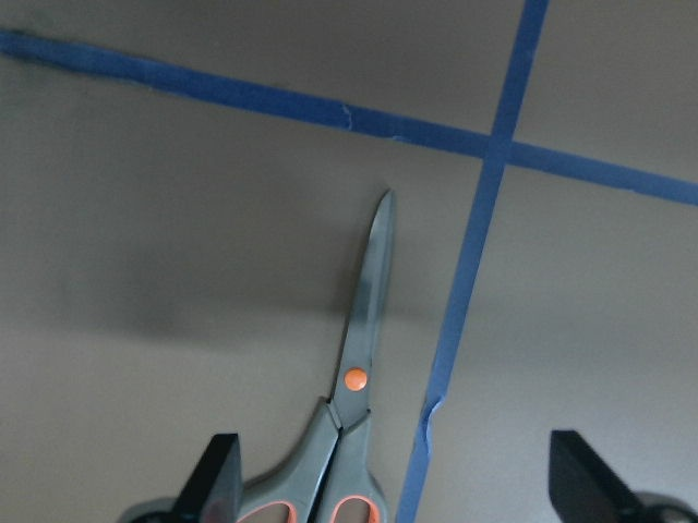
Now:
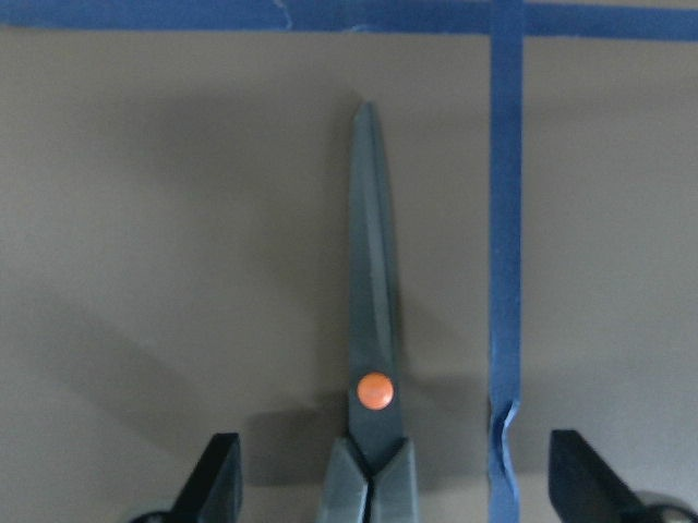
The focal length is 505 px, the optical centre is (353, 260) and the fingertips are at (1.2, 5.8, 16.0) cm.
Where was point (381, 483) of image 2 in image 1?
[346, 434]
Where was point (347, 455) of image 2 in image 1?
[328, 416]
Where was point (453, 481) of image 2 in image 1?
[391, 441]
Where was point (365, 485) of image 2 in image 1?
[337, 434]
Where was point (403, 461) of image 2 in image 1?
[364, 424]
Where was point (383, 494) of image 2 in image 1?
[346, 441]
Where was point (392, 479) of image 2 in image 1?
[354, 434]
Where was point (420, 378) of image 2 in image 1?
[385, 375]
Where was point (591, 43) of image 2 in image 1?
[549, 176]
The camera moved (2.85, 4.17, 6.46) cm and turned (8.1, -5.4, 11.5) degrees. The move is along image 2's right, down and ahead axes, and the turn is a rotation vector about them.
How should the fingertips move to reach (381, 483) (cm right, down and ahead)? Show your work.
In image 1: (346, 434)
Lens distortion: small
With the camera's turn undone = (346, 434) rotated by (-8.1, 5.4, -11.5) degrees = (439, 512)
Parallax in x = 439 − 381 = 58 px
Pixels from centre = 439 − 353 = 86 px
Depth = (focal length × move right − pixels from centre × move ahead) / parallax = (505 × 2.85 − 86 × 6.46) / 58 = (1439.25 − 555.56) / 58 = 883.69 / 58 = 15.2 cm
Right of the camera = (x − centre x) × depth / focal length = (381 − 353) × 15.2 / 505 = 0.8 cm
Down from the camera = (y − centre y) × depth / focal length = (483 − 260) × 15.2 / 505 = 6.7 cm
From the fingertips = (right, down, depth) − fingertips = (0.8, 6.7, 15.2) − (1.2, 5.8, 16.0) = (-0.4, 0.9, -0.8) cm
Between the fingers? yes
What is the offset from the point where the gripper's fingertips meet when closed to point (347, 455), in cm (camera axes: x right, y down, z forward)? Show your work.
In image 1: (328, 416)
Lens distortion: small
With the camera's turn undone = (328, 416) rotated by (-8.1, 5.4, -11.5) degrees = (416, 496)
Parallax in x = 416 − 347 = 69 px
Pixels from centre = 416 − 353 = 63 px
Depth = (focal length × move right − pixels from centre × move ahead) / parallax = (505 × 2.85 − 63 × 6.46) / 69 = (1439.25 − 406.98) / 69 = 1032.27 / 69 = 15.0 cm
Right of the camera = (x − centre x) × depth / focal length = (347 − 353) × 15.0 / 505 = -0.2 cm
Down from the camera = (y − centre y) × depth / focal length = (455 − 260) × 15.0 / 505 = 5.8 cm
From the fingertips = (right, down, depth) − fingertips = (-0.2, 5.8, 15.0) − (1.2, 5.8, 16.0) = (-1.4, 0.0, -1.0) cm
Between the fingers? yes
